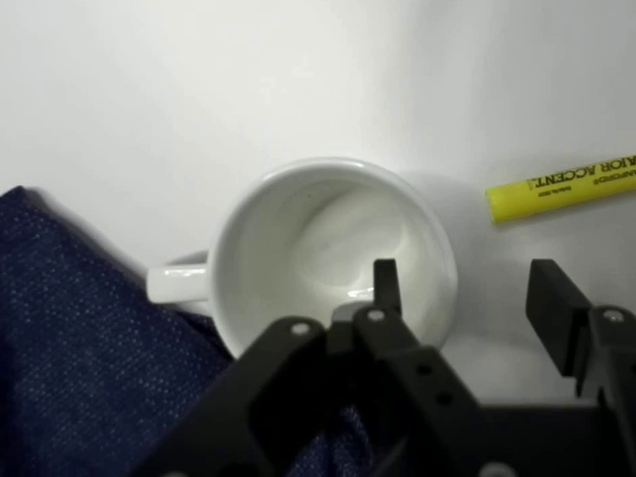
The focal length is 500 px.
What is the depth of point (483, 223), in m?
0.26
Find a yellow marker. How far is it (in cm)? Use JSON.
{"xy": [615, 177], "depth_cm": 23.7}
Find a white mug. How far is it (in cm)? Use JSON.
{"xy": [334, 214], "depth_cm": 26.5}
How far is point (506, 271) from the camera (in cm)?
26.5
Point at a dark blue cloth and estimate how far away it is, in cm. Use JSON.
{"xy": [51, 341], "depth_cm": 25.6}
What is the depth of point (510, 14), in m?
0.24
